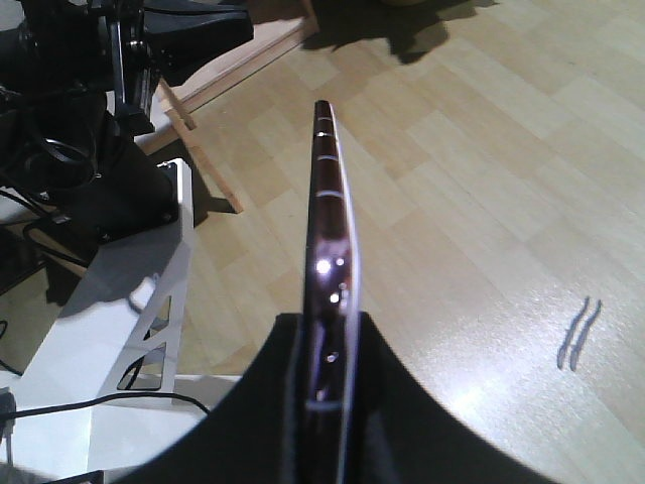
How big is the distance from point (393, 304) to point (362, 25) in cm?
106.9

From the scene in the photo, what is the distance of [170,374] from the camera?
57.4cm

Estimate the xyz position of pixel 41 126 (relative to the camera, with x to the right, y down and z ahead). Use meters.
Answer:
(-0.204, -0.073, 0.363)

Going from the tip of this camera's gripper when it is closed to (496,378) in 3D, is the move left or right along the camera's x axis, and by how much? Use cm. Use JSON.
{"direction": "right", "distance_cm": 36.6}

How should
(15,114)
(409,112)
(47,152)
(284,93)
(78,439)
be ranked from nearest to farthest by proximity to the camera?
(15,114) → (47,152) → (78,439) → (409,112) → (284,93)

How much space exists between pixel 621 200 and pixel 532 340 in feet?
1.372

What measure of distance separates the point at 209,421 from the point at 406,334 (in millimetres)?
1137

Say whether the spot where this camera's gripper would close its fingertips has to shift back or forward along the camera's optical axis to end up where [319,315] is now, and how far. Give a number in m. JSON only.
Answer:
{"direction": "back", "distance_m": 0.025}

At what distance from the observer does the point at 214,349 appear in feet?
4.220

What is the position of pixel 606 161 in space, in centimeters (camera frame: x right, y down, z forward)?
(70.8, -16.6, 126.5)

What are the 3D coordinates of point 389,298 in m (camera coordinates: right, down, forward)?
(0.161, 0.175, 1.226)

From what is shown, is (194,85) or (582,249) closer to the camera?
(582,249)

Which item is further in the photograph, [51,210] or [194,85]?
[194,85]

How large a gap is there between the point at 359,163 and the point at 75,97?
1.164 meters

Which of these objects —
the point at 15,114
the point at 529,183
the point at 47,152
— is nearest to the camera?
the point at 15,114

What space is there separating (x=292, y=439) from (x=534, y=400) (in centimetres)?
110.8

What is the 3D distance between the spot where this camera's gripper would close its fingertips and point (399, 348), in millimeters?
1078

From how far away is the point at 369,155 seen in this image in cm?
147.9

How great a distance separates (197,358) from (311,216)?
1259mm

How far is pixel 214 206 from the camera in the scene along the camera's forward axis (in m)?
1.541

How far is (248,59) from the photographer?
1767 millimetres

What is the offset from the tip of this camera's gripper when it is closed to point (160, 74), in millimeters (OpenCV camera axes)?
(-113, -137, 226)

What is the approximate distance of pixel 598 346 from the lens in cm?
105.1

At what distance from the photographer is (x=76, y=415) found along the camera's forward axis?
17.89 inches

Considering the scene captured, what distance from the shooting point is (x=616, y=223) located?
1178 mm

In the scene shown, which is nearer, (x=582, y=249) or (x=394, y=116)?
(x=582, y=249)

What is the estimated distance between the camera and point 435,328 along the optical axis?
1.160 meters
